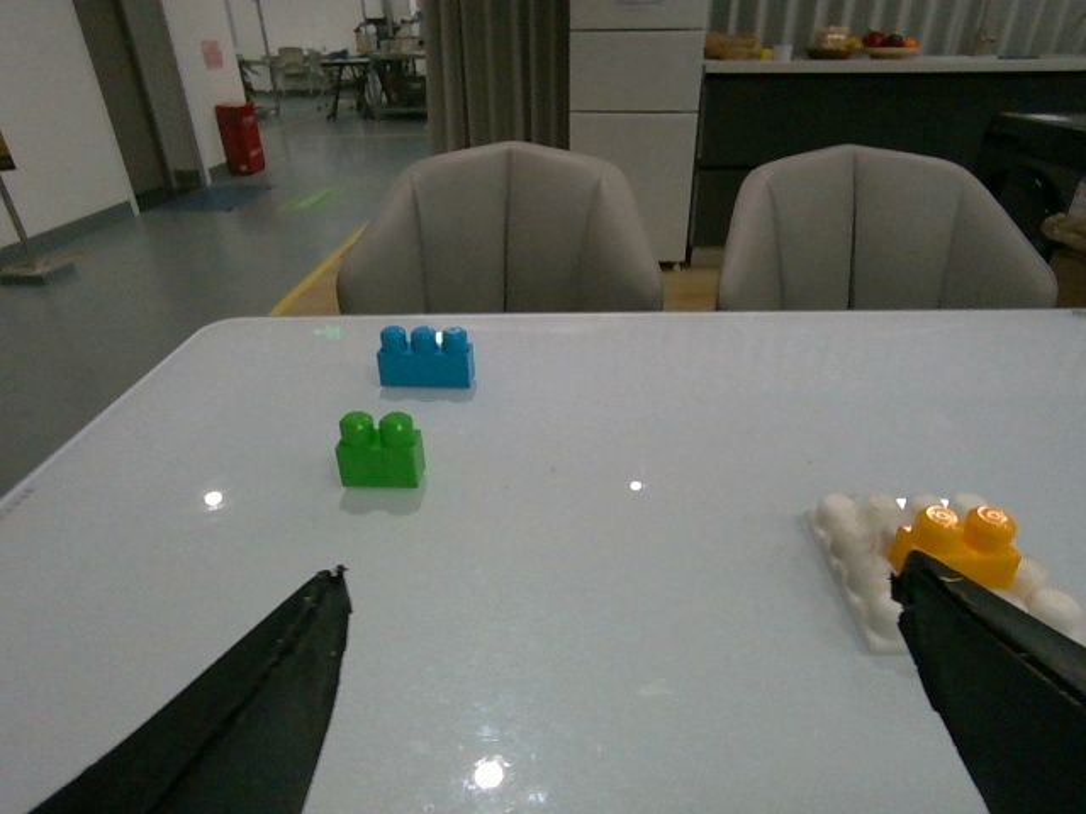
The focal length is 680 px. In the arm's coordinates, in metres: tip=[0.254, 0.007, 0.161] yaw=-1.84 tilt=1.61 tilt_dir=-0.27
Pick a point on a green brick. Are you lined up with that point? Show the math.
Green brick: at (379, 453)
Spot straight below the gripper: below the image
Offset right in the image ≈ -0.125 m
Offset up in the image ≈ 0.375 m
Image right, in the arm's axes = (cos(yaw), sin(yaw)) = (cos(-1.84), sin(-1.84)) = (-0.266, -0.964)
Image up, in the arm's axes = (-sin(yaw), cos(yaw)) = (0.964, -0.266)
Move = offset right × image right + offset up × image up = -0.125 × (-0.266, -0.964) + 0.375 × (0.964, -0.266) = (0.395, 0.021) m
Target = tip + move = (0.254, 0.007) + (0.395, 0.021) = (0.649, 0.028) m
Distance to move = √(0.395² + 0.021²) = 0.396 m
Lined up (within 0.02 m)? 0.396 ≥ 0.02, so no
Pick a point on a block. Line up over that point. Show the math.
Block: at (959, 541)
Spot straight below the gripper: below the image
Offset right in the image ≈ 0.249 m
Offset up in the image ≈ 0.239 m
Image right, in the arm's axes = (cos(yaw), sin(yaw)) = (cos(-1.84), sin(-1.84)) = (-0.266, -0.964)
Image up, in the arm's axes = (-sin(yaw), cos(yaw)) = (0.964, -0.266)
Move = offset right × image right + offset up × image up = 0.249 × (-0.266, -0.964) + 0.239 × (0.964, -0.266) = (0.164, -0.304) m
Target = tip + move = (0.254, 0.007) + (0.164, -0.304) = (0.418, -0.297) m
Distance to move = √(0.164² + (-0.304)²) = 0.345 m
Lined up before moving (within 0.02 m)? 0.345 ≥ 0.02, so no
